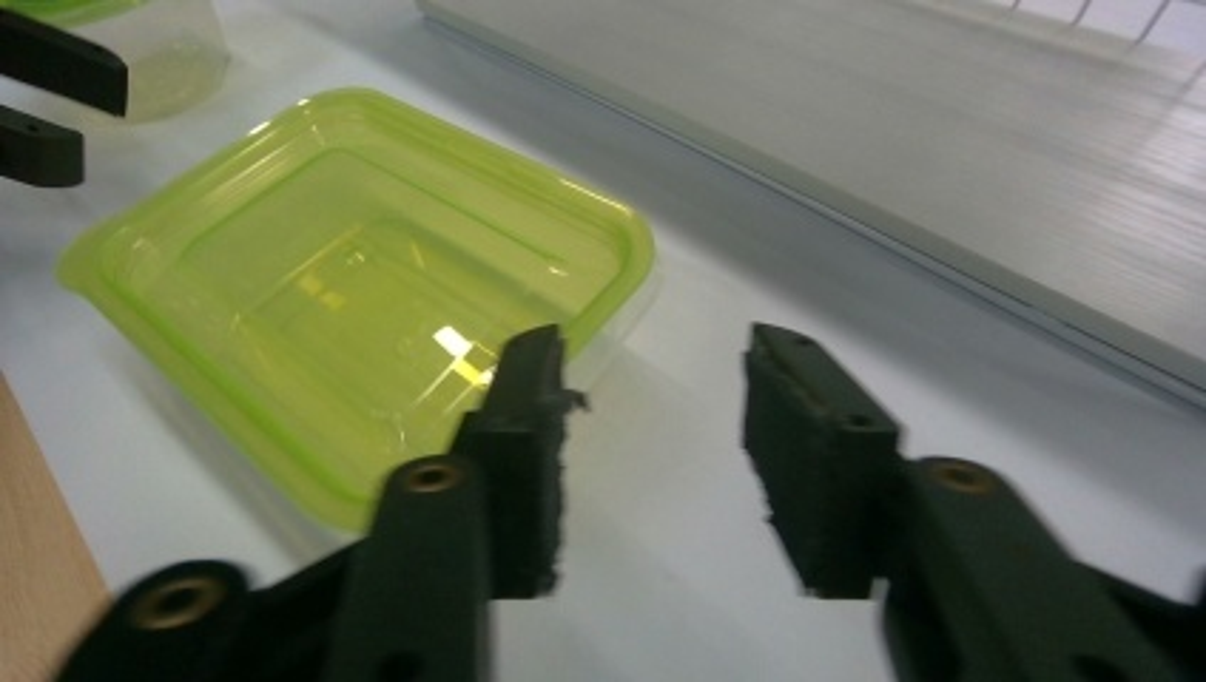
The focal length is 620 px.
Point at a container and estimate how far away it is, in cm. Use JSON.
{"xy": [356, 268], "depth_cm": 23.0}
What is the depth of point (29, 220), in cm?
27.0
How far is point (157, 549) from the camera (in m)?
0.18
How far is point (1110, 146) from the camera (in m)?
0.22
